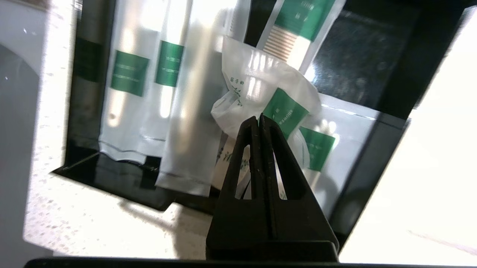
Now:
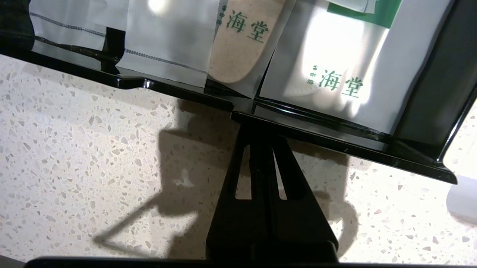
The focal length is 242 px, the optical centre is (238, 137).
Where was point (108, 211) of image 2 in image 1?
[147, 220]
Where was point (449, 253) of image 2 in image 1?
[403, 258]
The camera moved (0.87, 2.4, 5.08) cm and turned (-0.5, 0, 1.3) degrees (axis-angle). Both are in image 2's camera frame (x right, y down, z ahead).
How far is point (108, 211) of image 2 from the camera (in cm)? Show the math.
Match in image 1: (147, 220)
Lens distortion: small
With the camera's turn undone = (147, 220) rotated by (0.5, 0, -1.3) degrees = (149, 220)
Disparity in x = 149 - 108 = 41 px
Pixels from centre = 149 - 238 = -89 px
Depth = (focal length × move right - pixels from centre × move ahead) / disparity = (242 × 0.87 - (-89) × 5.08) / 41 = (210.54 - (-452.12)) / 41 = 662.66 / 41 = 16.2 cm
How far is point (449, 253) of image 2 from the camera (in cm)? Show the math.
Match in image 1: (403, 258)
Lens distortion: small
With the camera's turn undone = (403, 258) rotated by (0.5, 0, -1.3) degrees = (405, 252)
Disparity in x = 405 - 449 = -44 px
Pixels from centre = 405 - 238 = 167 px
Depth = (focal length × move right - pixels from centre × move ahead) / disparity = (242 × 0.87 - 167 × 5.08) / (-44) = (210.54 - 848.36) / (-44) = -637.82 / (-44) = 14.5 cm
